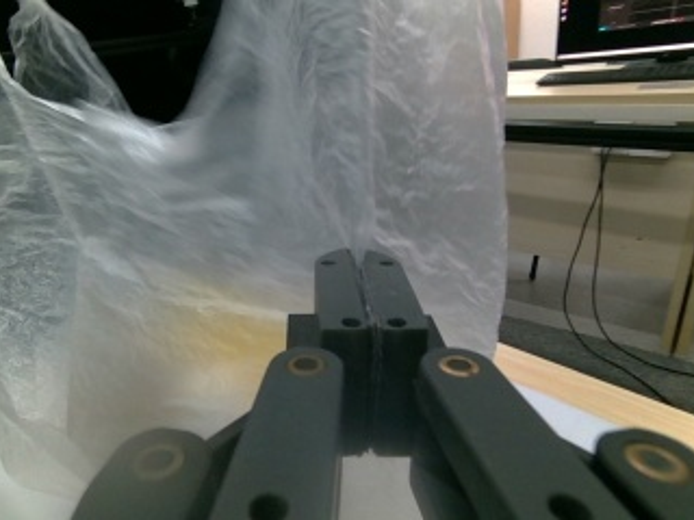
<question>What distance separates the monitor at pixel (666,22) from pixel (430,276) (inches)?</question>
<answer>67.0 in.</answer>
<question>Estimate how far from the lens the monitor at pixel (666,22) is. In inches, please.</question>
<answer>56.4 in.</answer>
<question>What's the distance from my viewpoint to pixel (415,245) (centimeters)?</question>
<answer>16.5 cm.</answer>
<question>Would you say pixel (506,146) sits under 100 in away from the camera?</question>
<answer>Yes.</answer>
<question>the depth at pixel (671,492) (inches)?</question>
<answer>2.0 in.</answer>
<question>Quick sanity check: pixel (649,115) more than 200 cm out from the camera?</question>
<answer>No.</answer>
